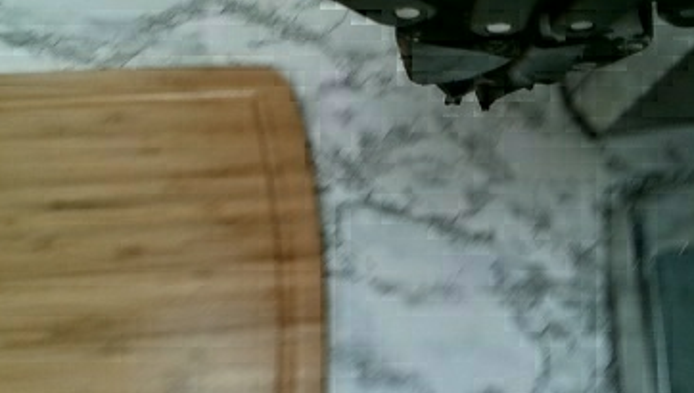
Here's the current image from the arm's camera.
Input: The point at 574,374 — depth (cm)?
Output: Maybe 35.1 cm.
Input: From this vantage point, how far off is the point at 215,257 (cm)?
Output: The camera is 34.0 cm from the point at 215,257.
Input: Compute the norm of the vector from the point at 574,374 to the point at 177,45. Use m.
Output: Looks like 0.326 m.
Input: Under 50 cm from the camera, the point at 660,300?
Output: Yes
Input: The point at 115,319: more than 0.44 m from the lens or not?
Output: No
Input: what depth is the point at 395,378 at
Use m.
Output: Roughly 0.344 m.
